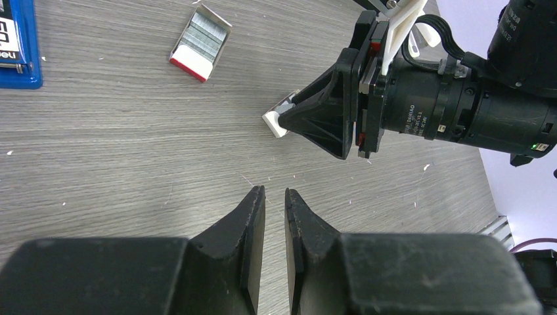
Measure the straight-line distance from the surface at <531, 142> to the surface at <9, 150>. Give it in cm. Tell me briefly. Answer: The distance from the surface at <531, 142> to the surface at <9, 150> is 33.7 centimetres.
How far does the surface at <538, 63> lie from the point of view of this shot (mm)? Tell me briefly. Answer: Along the camera's viewing axis, the surface at <538, 63> is 151 millimetres out.
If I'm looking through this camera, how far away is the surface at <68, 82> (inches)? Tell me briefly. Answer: The surface at <68, 82> appears at a camera distance of 8.3 inches.
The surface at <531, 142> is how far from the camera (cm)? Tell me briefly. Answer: The distance from the camera to the surface at <531, 142> is 17.9 centimetres.
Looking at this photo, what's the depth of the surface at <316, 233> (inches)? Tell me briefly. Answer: From the lens, the surface at <316, 233> is about 3.3 inches away.
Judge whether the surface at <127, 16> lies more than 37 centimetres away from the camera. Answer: no
